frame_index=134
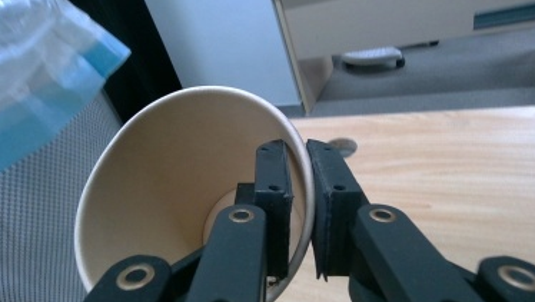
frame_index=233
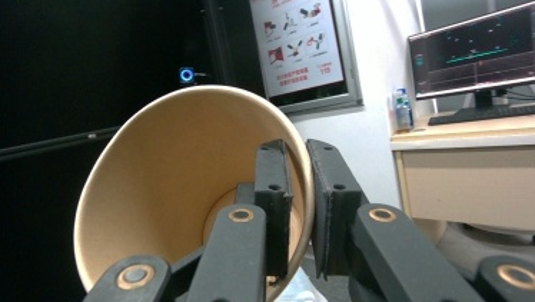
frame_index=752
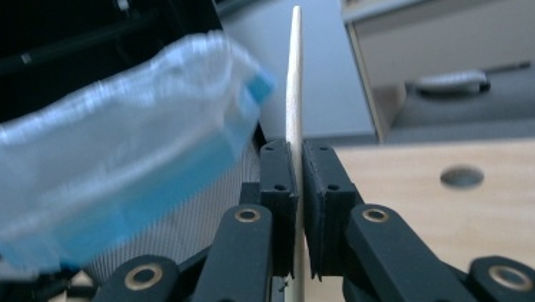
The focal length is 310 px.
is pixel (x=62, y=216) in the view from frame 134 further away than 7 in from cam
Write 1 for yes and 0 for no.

1

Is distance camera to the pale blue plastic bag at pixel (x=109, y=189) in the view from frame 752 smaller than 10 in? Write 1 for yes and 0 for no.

1

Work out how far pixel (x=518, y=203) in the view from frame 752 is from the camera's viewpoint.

13.2 in.

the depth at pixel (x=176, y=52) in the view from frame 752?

8.2 in.

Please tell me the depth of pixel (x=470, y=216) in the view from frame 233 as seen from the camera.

52.1 in.

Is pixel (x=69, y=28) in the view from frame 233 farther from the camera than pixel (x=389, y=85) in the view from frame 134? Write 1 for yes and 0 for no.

0

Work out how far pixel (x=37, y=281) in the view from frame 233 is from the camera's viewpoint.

43.4 in.

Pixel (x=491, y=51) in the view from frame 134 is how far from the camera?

66.1 in.

